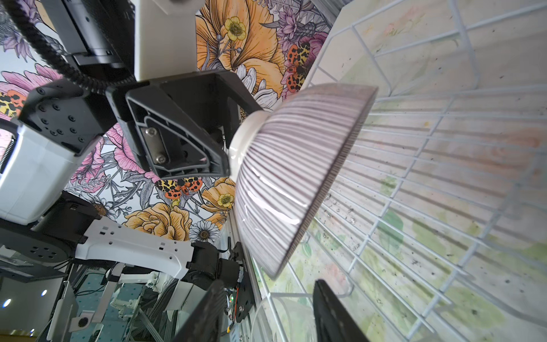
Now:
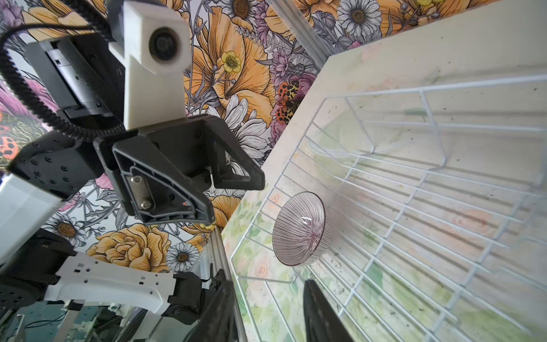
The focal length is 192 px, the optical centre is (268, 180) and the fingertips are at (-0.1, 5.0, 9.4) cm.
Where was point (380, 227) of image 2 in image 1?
[400, 171]
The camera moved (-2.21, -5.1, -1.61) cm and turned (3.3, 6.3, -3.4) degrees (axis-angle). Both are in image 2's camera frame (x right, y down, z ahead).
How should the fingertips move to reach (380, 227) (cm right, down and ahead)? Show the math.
Same point in image 1: (400, 171)
Lens distortion: small, but non-square pixels can throw off triangulation
Depth ≈ 28.7 cm
Right of the camera ≈ 16.9 cm
Down from the camera ≈ 6.5 cm
From the fingertips = (right, down, depth) − fingertips = (16.9, 6.5, 28.7) − (-0.1, 5.0, 9.4) = (17.0, 1.5, 19.3) cm
Between the fingers? no
